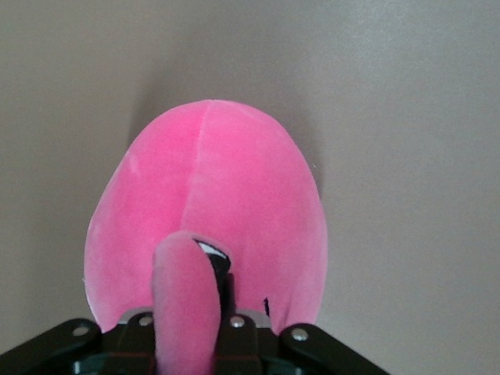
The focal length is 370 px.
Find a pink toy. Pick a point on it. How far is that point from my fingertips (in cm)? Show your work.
Where the fingertips would meet: at (200, 310), depth ≈ 16.4 cm
Pink toy: at (214, 173), depth ≈ 17.7 cm
Ahead = object depth - fingertip depth = 17.7 - 16.4 = 1.3 cm
Right of the fingertips ≈ 0.6 cm
Down from the fingertips ≈ -6.1 cm
Total distance = sqrt(ahead^2 + right^2 + down^2) = sqrt(1.3^2 + 0.6^2 + (-6.1)^2) = 6.3 cm
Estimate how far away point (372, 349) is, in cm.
29.6
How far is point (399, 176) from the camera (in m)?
0.27
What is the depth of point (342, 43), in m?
0.26
